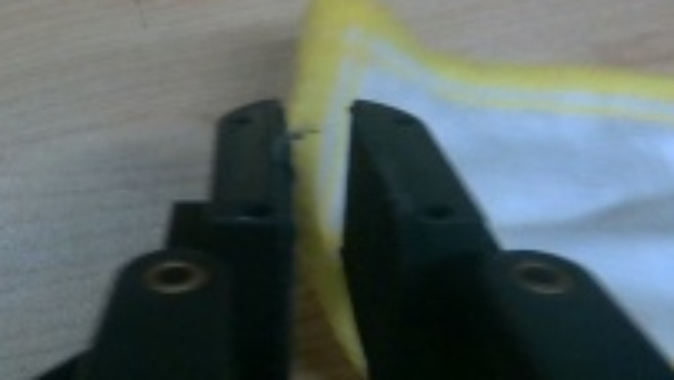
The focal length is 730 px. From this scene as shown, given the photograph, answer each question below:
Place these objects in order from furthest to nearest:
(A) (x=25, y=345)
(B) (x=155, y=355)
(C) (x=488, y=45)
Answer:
1. (C) (x=488, y=45)
2. (A) (x=25, y=345)
3. (B) (x=155, y=355)

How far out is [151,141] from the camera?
5.22 inches

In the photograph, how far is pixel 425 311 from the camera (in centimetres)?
7.8

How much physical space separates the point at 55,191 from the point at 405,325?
0.243 ft

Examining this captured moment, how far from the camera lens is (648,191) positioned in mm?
145

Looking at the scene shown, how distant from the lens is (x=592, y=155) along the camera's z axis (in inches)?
5.71

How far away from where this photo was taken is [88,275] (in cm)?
12.0

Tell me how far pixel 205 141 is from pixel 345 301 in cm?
4.6

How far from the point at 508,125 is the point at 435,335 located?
0.073m

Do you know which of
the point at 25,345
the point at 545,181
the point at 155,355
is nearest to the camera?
the point at 155,355

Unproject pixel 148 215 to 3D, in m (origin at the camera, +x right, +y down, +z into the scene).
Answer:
(-0.034, 0.004, 0.127)

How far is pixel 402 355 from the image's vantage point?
8.0 centimetres

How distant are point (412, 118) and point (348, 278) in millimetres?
23

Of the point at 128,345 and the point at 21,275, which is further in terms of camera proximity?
the point at 21,275

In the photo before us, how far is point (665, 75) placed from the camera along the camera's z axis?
0.170 meters

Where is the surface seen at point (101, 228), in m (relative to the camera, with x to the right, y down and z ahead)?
(-0.041, 0.007, 0.124)

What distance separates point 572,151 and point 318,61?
0.052 m

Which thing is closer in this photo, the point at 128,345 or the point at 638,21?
the point at 128,345

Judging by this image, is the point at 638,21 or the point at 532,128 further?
the point at 638,21

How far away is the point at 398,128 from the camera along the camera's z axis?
98 millimetres

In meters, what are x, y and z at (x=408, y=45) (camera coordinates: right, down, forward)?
(0.014, -0.029, 0.146)

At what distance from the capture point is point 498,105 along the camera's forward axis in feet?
0.469

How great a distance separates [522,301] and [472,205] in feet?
0.049
